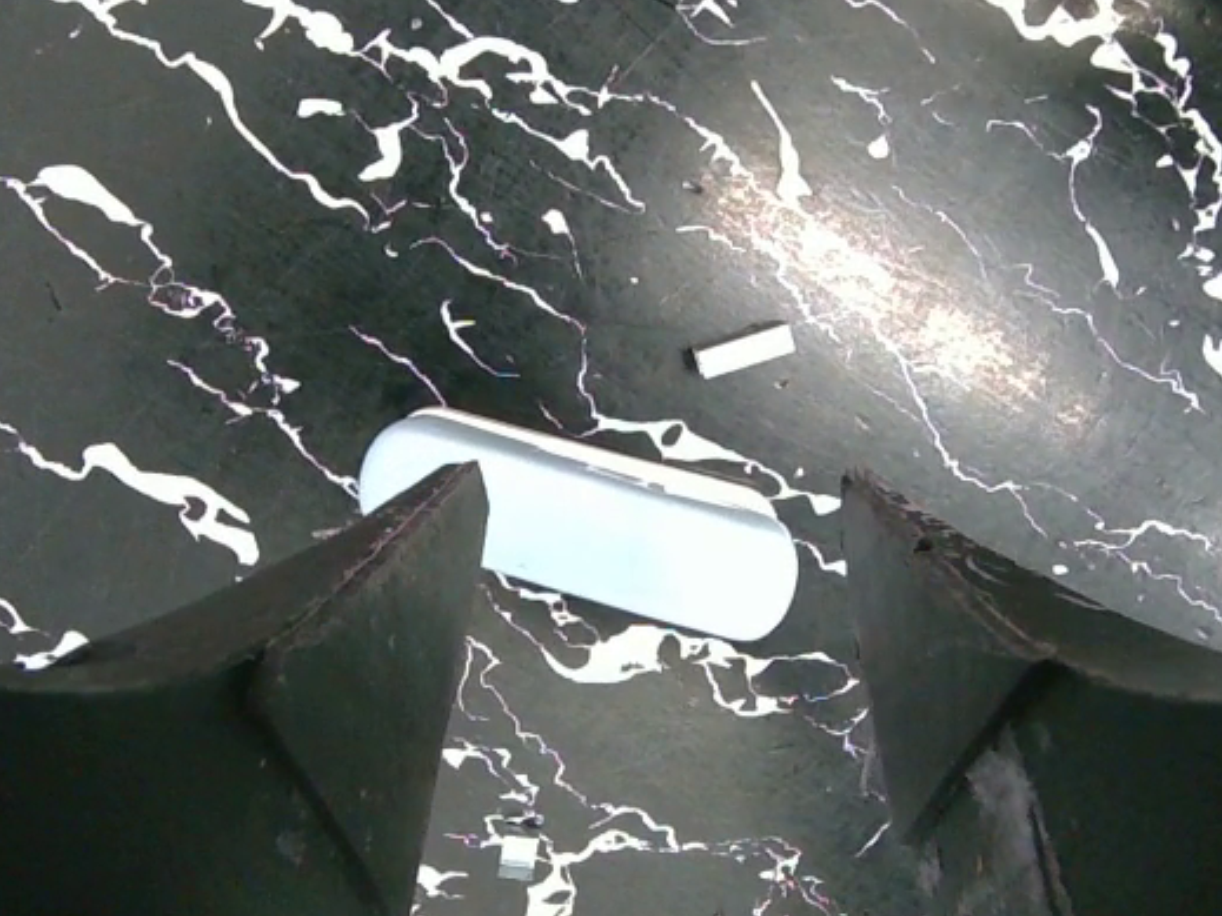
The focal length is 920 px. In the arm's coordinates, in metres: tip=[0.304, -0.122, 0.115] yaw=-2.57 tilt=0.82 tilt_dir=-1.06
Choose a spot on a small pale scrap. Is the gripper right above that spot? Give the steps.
Small pale scrap: pixel (752, 349)
Spot straight below the gripper: (635, 422)
Error right in the picture: about 0.032 m
Error up in the picture: about 0.021 m
Picture right, in the arm's axes = (cos(yaw), sin(yaw)) = (cos(-2.57), sin(-2.57)) = (-0.841, -0.541)
Picture up, in the arm's axes = (-sin(yaw), cos(yaw)) = (0.541, -0.841)
Move = error right * picture right + error up * picture up = 0.032 * (-0.841, -0.541) + 0.021 * (0.541, -0.841) = (-0.016, -0.035) m
Goal = tip + move = (0.304, -0.122) + (-0.016, -0.035) = (0.288, -0.157) m
Length of the move = sqrt((-0.016)^2 + (-0.035)^2) = 0.038 m
Lined up (within 0.02 m)? 0.038 >= 0.02, so no
